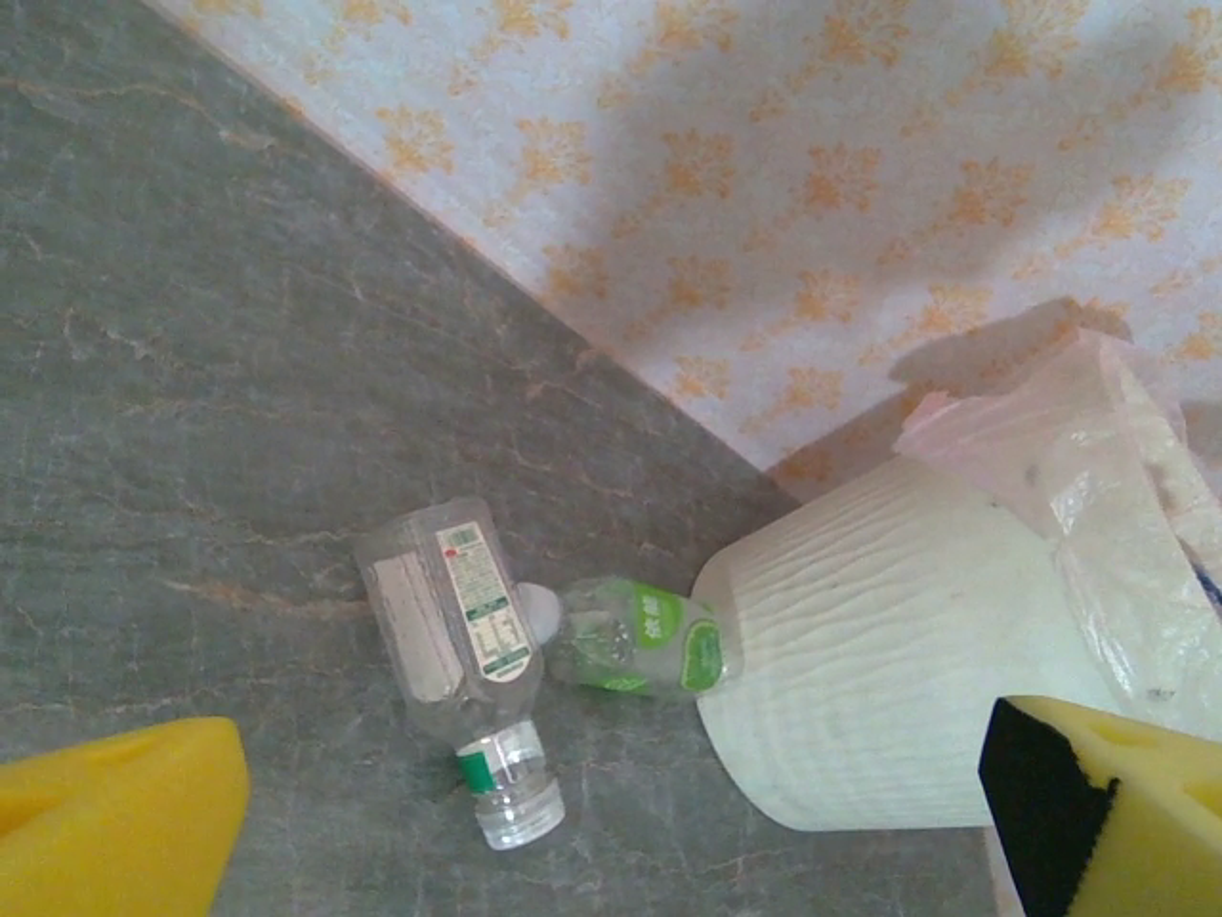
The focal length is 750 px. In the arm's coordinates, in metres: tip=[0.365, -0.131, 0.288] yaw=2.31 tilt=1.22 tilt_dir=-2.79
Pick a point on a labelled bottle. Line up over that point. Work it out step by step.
Labelled bottle: at (464, 654)
Where the gripper would land: (58, 888)
Error right in the image: about 0.114 m
Error up in the image: about 0.096 m
Image right, in the arm's axes = (cos(yaw), sin(yaw)) = (cos(2.31), sin(2.31)) = (-0.674, 0.739)
Image up, in the arm's axes = (-sin(yaw), cos(yaw)) = (-0.739, -0.674)
Move = error right * image right + error up * image up = 0.114 * (-0.674, 0.739) + 0.096 * (-0.739, -0.674) = (-0.148, 0.020) m
Target = tip + move = (0.365, -0.131) + (-0.148, 0.020) = (0.217, -0.111) m
Length of the move = sqrt((-0.148)^2 + 0.020^2) = 0.149 m
Lined up before moving (within 0.02 m)? 0.149 >= 0.02, so no
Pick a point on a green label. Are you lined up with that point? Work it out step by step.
Green label: at (701, 648)
Where the gripper would land: (58, 888)
Error right in the image: about 0.278 m
Error up in the image: about 0.139 m
Image right, in the arm's axes = (cos(yaw), sin(yaw)) = (cos(2.31), sin(2.31)) = (-0.674, 0.739)
Image up, in the arm's axes = (-sin(yaw), cos(yaw)) = (-0.739, -0.674)
Move = error right * image right + error up * image up = 0.278 * (-0.674, 0.739) + 0.139 * (-0.739, -0.674) = (-0.290, 0.112) m
Target = tip + move = (0.365, -0.131) + (-0.290, 0.112) = (0.075, -0.019) m
Length of the move = sqrt((-0.290)^2 + 0.112^2) = 0.311 m
Lined up (within 0.02 m)? 0.311 >= 0.02, so no
